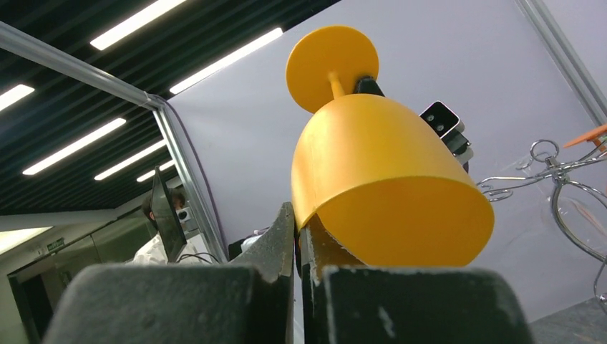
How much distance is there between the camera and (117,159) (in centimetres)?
385.5

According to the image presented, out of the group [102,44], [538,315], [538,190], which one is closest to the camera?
[538,315]

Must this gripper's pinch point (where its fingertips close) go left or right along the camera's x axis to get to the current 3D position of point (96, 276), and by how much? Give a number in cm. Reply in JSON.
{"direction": "left", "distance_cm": 2.1}

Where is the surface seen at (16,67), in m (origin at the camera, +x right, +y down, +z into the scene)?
(-1.928, -0.716, 2.078)

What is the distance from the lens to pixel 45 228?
4.30 meters

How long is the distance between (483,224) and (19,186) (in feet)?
15.33

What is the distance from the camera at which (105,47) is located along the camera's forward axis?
2222mm

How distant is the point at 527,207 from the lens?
75.4 cm

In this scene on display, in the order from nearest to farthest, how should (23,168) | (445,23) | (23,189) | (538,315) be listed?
1. (538,315)
2. (445,23)
3. (23,168)
4. (23,189)

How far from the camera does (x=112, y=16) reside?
207.1 centimetres

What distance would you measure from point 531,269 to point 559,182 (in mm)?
415

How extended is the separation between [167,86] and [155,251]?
2.20m

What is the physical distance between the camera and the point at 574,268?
729 mm

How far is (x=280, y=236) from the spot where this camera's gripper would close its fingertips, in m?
0.05

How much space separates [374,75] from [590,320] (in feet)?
2.33

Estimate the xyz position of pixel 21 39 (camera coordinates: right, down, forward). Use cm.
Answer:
(-56.4, -26.9, 61.7)

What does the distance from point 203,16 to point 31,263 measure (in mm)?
4797

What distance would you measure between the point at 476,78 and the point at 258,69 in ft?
1.92

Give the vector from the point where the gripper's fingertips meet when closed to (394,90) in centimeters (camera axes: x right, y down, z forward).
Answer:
(25.1, -23.7, 67.9)

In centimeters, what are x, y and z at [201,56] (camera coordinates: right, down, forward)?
(-89.6, -103.3, 274.7)

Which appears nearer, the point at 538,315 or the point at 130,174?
the point at 538,315

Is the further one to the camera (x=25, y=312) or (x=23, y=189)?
(x=25, y=312)

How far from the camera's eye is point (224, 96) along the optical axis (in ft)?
3.01

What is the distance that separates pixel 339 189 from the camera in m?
0.10

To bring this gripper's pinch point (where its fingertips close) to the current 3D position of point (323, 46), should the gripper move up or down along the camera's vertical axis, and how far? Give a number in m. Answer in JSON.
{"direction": "up", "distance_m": 0.111}

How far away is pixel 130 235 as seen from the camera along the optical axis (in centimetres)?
464.6

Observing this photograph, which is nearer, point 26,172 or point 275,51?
point 275,51
